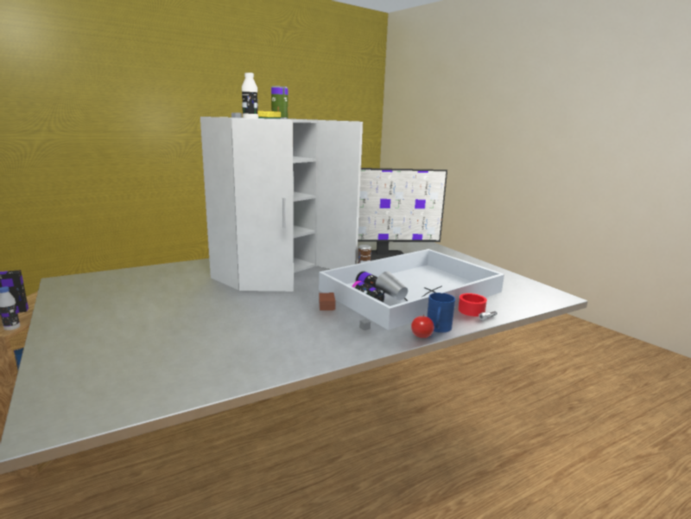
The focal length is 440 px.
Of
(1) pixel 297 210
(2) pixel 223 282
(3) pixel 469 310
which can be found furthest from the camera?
(1) pixel 297 210

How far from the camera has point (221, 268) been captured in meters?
1.732

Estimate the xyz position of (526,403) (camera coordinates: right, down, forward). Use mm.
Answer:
(989, 786, 2425)

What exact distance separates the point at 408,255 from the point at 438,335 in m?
0.615

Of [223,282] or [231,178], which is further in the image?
[223,282]

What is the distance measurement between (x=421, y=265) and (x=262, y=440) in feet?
3.622

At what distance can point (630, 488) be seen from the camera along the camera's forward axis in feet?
6.165

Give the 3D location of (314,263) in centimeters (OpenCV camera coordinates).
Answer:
(-13.7, 1.7, 197.7)

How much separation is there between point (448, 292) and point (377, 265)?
389mm

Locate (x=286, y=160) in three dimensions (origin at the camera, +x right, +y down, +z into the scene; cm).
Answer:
(-20.5, -34.2, 153.3)

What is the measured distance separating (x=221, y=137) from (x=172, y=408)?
942mm

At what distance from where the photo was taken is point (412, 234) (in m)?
2.124

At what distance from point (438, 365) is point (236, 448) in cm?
132.7

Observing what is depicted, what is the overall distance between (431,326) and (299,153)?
0.974m

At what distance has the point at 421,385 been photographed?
2.559 meters

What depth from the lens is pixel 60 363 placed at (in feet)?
3.811

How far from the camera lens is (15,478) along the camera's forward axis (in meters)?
1.825

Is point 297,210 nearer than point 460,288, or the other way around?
point 460,288

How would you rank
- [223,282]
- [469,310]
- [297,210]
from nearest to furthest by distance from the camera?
[469,310] → [223,282] → [297,210]

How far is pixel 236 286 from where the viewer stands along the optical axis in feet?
5.546

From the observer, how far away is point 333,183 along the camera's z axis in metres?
1.825

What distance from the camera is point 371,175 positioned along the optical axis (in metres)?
2.017

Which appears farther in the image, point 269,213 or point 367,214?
point 367,214
